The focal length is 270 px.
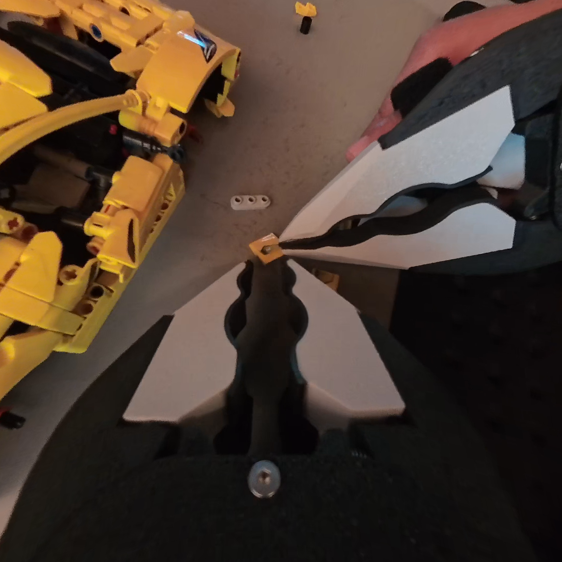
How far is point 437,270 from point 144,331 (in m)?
0.146

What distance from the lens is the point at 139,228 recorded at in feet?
0.348

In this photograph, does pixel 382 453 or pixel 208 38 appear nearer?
pixel 382 453

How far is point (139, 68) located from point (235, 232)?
85 millimetres

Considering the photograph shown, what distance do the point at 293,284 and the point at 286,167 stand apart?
3.90 inches

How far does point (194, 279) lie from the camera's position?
14.7cm

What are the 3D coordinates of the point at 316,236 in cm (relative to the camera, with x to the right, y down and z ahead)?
(1.7, -2.2, 13.7)

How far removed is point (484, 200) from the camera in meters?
0.114

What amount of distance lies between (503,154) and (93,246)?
0.172 metres

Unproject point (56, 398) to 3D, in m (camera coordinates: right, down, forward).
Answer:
(-0.100, 0.052, 0.117)

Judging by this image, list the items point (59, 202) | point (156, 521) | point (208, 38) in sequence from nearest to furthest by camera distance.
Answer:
point (156, 521) < point (59, 202) < point (208, 38)

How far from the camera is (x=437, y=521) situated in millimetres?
45

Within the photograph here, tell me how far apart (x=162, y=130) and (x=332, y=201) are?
0.081 metres

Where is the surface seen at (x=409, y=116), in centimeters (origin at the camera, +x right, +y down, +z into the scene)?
(4.6, -6.0, 10.3)

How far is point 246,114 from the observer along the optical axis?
188 mm

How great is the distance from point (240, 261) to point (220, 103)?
3.95 inches

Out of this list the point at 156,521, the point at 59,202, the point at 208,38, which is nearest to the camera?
the point at 156,521

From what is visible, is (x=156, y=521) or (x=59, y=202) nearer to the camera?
(x=156, y=521)

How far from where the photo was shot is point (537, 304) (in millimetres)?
166

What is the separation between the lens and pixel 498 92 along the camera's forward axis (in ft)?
0.313

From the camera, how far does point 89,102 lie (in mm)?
98

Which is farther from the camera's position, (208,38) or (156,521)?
(208,38)

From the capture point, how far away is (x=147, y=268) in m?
0.143
